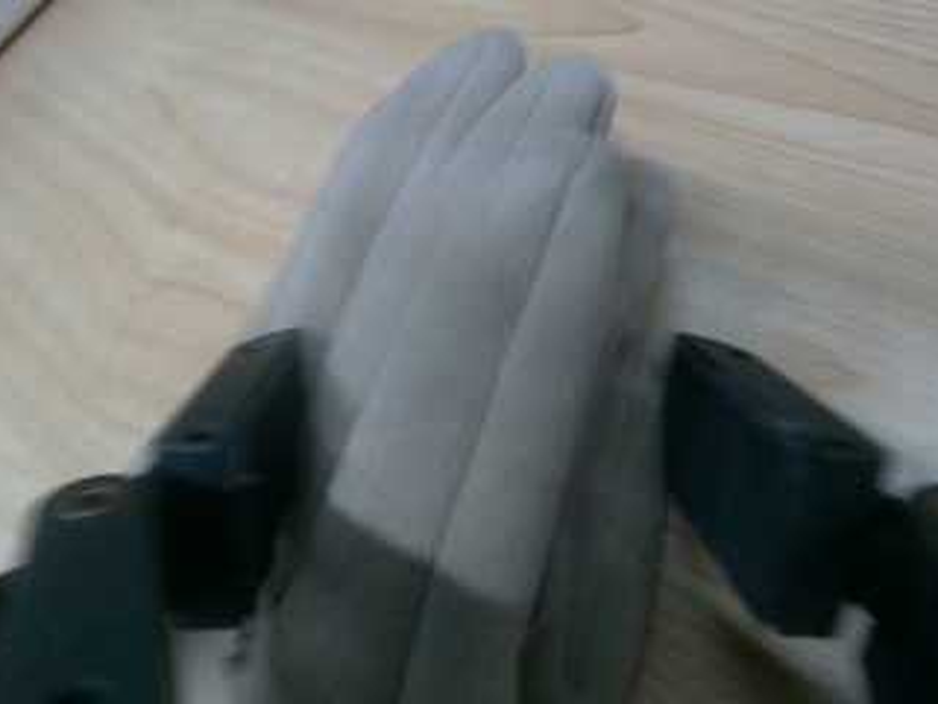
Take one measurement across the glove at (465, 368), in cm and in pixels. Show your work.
Real size ~ 5.1 cm
Opposite edges: (306, 368), (649, 368)
Size in the image = 649 - 306 = 343 px
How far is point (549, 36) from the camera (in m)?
0.153
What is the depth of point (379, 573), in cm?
7.5
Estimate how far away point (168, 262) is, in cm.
15.6
